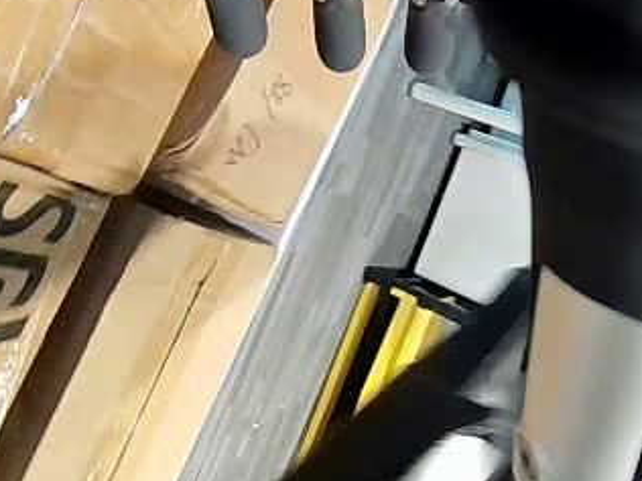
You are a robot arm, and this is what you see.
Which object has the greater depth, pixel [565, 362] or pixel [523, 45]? pixel [565, 362]
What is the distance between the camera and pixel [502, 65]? 69 mm
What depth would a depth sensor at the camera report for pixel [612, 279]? 73 mm
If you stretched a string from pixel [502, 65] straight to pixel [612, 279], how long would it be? 30 mm
